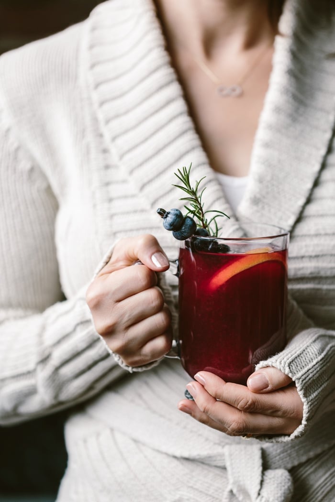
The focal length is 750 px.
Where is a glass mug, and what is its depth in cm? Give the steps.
Location: (232, 300)
Opposite edges: (215, 373), (250, 223)
Apparent size = sqrt((250 - 215)^2 + (373 - 223)^2) = 154 px
Physical size: about 11.6 cm
Depth = focal length * physical size / apparent size = 750 * 11.6 / 154 = 56.5 cm
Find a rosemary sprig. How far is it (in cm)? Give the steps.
Location: (197, 202)
Opposite edges: (179, 169), (217, 236)
Apparent size = sqrt((217 - 179)^2 + (236 - 169)^2) = 77 px
Physical size: about 6.1 cm
Depth = focal length * physical size / apparent size = 750 * 6.1 / 77 = 59.4 cm
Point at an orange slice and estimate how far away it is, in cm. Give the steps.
Location: (242, 267)
Opposite edges: (209, 281), (281, 252)
Apparent size = sqrt((281 - 209)^2 + (281 - 252)^2) = 78 px
Physical size: about 5.7 cm
Depth = focal length * physical size / apparent size = 750 * 5.7 / 78 = 54.8 cm
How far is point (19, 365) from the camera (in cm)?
73.8
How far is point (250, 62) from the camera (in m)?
0.83
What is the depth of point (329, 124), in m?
0.77
